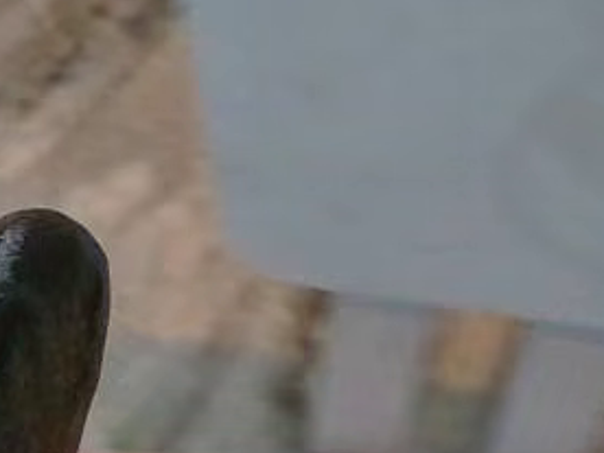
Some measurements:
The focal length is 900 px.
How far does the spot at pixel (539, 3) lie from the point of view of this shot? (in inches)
11 inches

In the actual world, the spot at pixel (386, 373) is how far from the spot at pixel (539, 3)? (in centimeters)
20 centimeters

